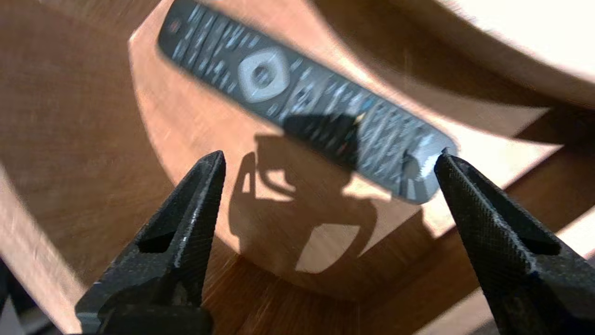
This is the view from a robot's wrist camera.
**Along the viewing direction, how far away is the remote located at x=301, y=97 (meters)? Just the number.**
0.196

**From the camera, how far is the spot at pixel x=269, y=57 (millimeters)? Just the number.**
196

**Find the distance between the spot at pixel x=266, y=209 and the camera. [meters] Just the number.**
0.216

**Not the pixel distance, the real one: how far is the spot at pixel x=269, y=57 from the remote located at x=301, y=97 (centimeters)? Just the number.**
3.4

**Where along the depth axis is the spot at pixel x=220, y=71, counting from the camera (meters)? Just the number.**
0.202

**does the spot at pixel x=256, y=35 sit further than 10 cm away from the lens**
yes

